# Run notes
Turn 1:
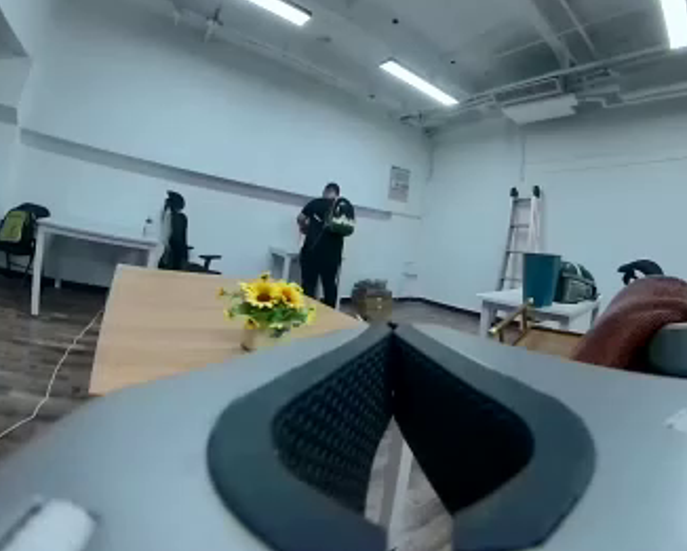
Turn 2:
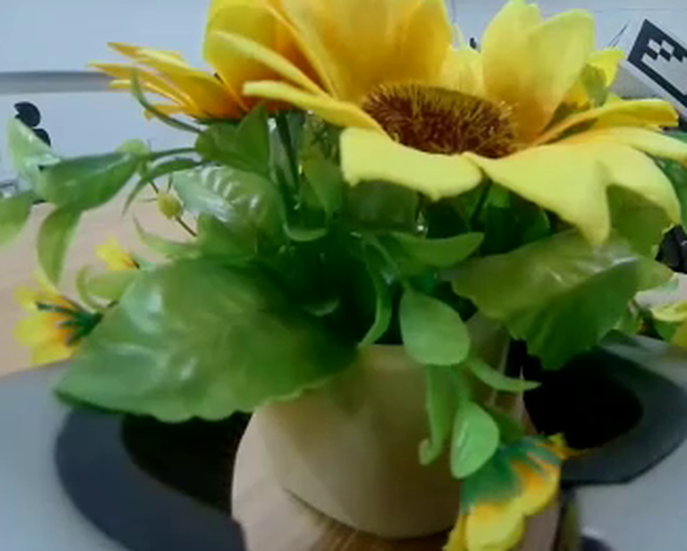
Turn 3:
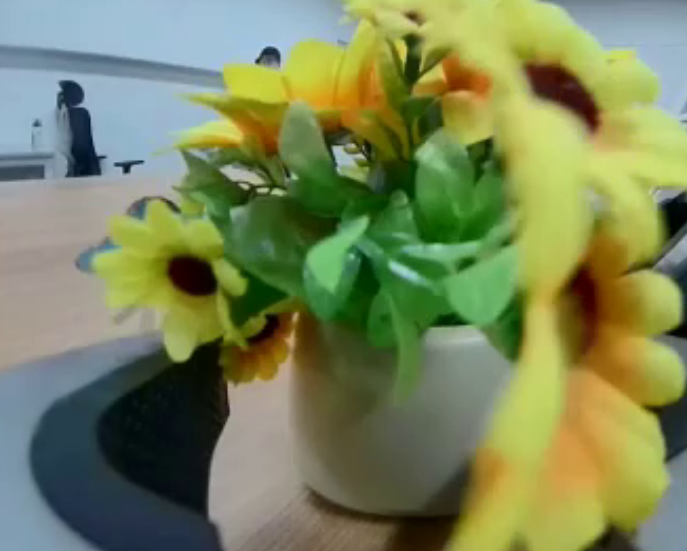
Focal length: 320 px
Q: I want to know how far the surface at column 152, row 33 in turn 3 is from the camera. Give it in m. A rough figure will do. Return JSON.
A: {"estimate_m": 2.1}
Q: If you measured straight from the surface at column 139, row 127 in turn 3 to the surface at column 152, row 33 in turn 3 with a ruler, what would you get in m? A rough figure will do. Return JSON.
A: {"estimate_m": 0.9}
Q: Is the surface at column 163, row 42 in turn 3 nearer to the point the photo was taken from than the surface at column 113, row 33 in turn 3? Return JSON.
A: {"estimate": false}
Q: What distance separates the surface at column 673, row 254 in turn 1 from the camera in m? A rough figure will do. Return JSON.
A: {"estimate_m": 2.5}
